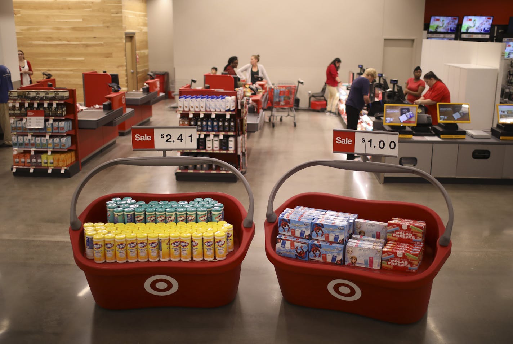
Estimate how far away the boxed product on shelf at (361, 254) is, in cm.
402.3
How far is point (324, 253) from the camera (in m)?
4.086
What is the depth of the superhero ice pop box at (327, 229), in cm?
411.3
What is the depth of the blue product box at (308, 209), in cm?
455.5
